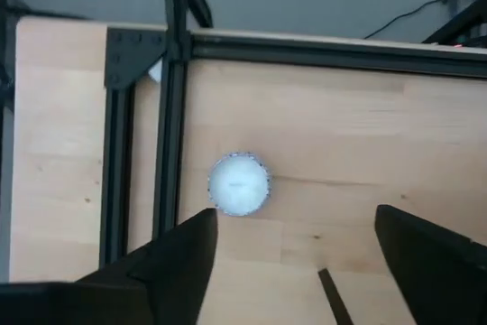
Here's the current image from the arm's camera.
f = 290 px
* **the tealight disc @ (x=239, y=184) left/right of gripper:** left
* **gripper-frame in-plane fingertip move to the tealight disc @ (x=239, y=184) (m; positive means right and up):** -0.035, -0.049
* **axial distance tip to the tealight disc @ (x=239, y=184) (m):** 0.141
